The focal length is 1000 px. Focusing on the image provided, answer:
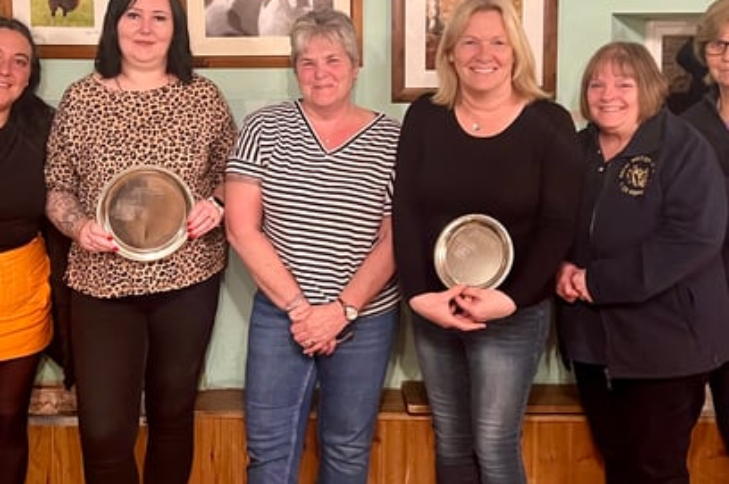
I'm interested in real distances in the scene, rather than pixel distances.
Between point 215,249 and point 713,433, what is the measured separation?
1.30m

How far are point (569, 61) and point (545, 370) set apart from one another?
81cm

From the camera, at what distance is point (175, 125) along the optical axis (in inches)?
85.2

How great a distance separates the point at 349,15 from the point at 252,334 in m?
0.88

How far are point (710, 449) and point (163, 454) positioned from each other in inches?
52.6

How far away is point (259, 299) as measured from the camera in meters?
2.24

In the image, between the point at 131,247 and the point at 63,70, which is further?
the point at 63,70

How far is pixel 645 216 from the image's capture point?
2111mm

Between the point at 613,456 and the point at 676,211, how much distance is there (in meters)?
0.64

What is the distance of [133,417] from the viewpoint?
220 cm

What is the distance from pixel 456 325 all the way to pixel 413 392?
59cm

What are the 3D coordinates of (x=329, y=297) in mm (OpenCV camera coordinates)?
(-75, 119, 2153)

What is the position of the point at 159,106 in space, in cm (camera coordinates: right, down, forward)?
(-44, -30, 216)

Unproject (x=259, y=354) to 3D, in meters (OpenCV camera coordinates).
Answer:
(-0.23, 0.25, 2.21)

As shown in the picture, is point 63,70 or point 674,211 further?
point 63,70

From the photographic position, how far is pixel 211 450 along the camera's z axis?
2541 millimetres

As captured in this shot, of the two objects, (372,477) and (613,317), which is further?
(372,477)

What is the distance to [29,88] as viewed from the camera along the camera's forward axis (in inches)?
88.9

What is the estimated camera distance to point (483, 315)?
2050mm

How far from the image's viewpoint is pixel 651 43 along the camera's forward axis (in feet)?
9.31

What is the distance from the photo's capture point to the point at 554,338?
2.70 meters
